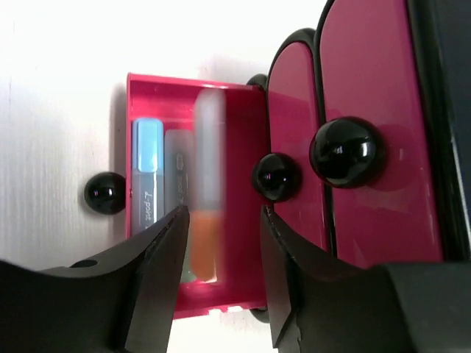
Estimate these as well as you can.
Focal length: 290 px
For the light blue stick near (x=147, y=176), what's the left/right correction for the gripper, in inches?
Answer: left 2.3 in
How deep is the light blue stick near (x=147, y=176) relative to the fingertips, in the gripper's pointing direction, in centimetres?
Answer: around 5.4 cm
